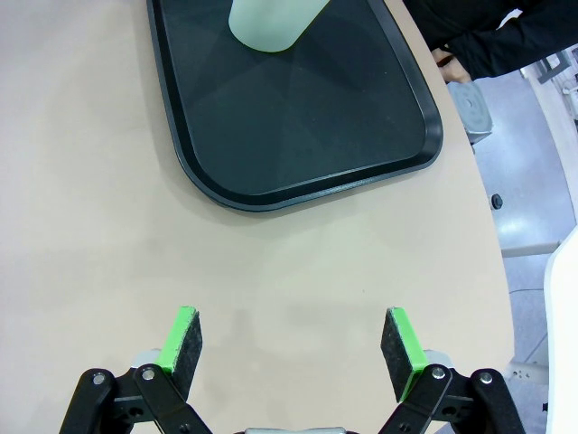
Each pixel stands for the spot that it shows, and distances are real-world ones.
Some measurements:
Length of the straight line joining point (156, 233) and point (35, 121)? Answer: around 14.0cm
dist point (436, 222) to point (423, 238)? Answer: around 2.6cm
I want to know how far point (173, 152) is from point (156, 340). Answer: around 13.8cm
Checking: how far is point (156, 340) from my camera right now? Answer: around 20.8cm
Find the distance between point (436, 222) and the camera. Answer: around 30.3cm
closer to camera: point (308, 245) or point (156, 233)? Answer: point (156, 233)
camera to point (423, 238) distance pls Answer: around 29.4cm
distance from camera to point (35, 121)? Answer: around 19.1cm
